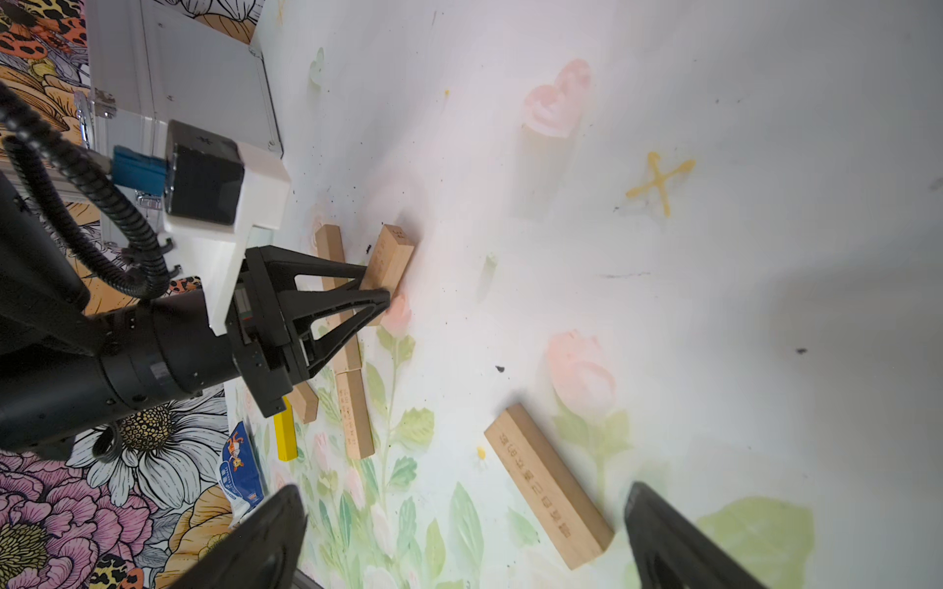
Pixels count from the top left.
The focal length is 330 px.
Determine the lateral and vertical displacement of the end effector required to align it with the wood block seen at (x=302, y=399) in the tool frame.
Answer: left 18.8 centimeters, down 17.2 centimeters
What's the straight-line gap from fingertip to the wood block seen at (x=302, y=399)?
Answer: approx. 34.6 centimeters
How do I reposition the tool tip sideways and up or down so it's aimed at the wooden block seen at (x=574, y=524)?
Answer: right 5.4 centimeters, down 7.3 centimeters
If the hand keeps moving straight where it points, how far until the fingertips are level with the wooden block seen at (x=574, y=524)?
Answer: approx. 3.8 centimeters
